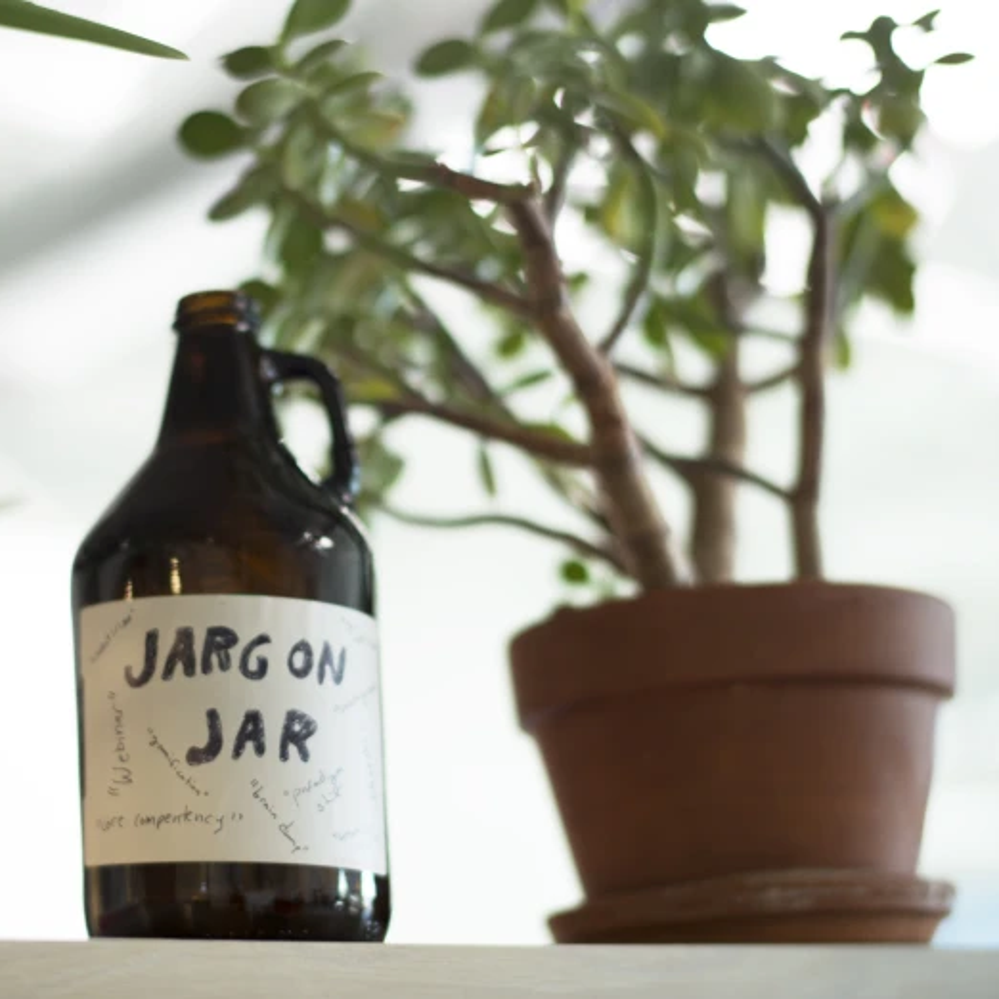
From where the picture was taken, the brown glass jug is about 923 millimeters away.
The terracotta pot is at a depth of 1074 millimeters.
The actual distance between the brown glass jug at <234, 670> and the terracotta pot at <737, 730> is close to 283 millimeters.
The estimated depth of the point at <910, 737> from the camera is 1101 millimeters.
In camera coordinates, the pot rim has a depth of 1073 millimeters.
